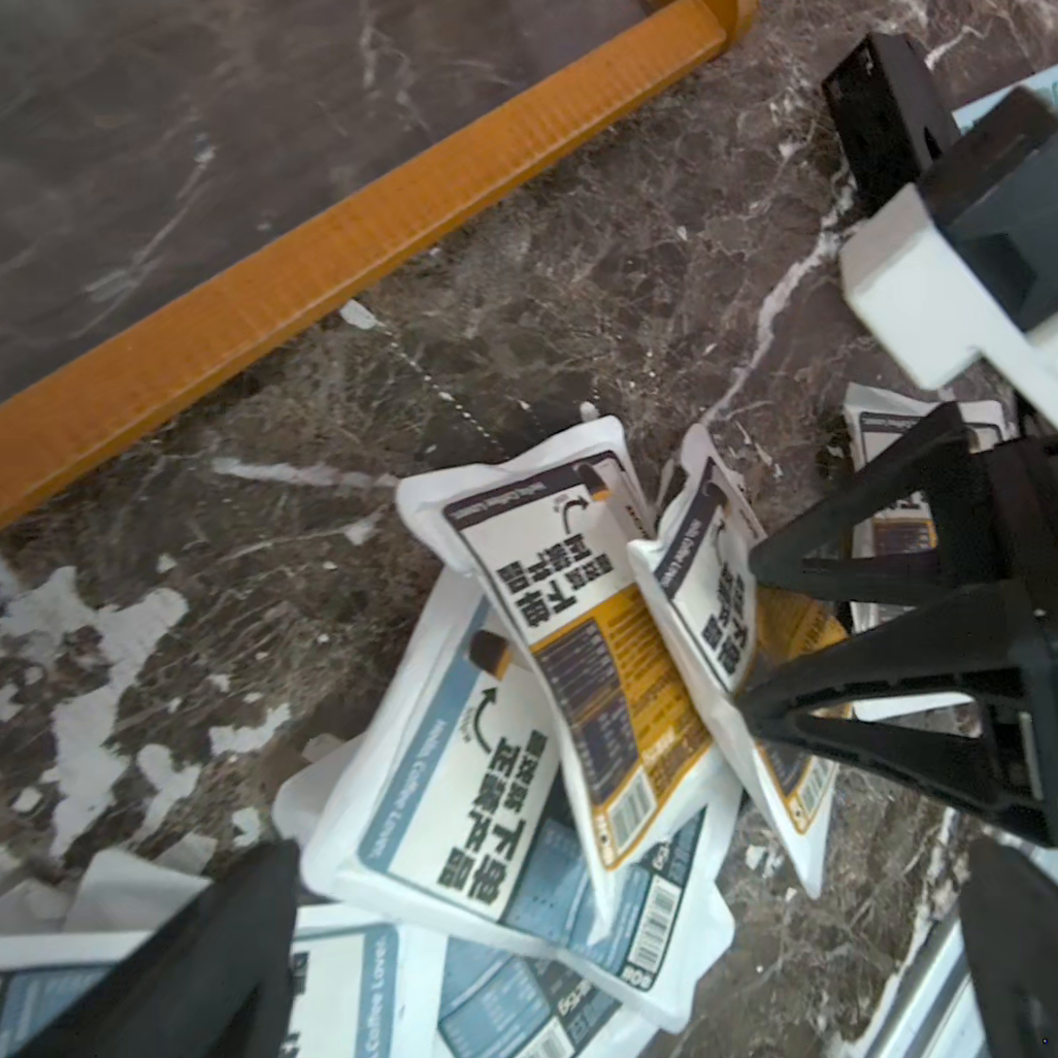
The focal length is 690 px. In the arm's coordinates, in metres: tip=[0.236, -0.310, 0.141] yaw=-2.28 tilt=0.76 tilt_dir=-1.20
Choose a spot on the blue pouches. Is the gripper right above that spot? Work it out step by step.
Blue pouches: pixel (447, 783)
Spot straight below the gripper: (496, 775)
Error right in the image: about -0.011 m
Error up in the image: about -0.001 m
Image right, in the arm's axes = (cos(yaw), sin(yaw)) = (cos(-2.28), sin(-2.28)) = (-0.651, -0.759)
Image up, in the arm's axes = (-sin(yaw), cos(yaw)) = (0.759, -0.651)
Move = error right * image right + error up * image up = -0.011 * (-0.651, -0.759) + (-0.001) * (0.759, -0.651) = (0.006, 0.009) m
Goal = tip + move = (0.236, -0.310) + (0.006, 0.009) = (0.242, -0.301) m
Distance to move = sqrt(0.006^2 + 0.009^2) = 0.011 m
Lined up (within 0.02 m)? 0.011 < 0.02, so yes
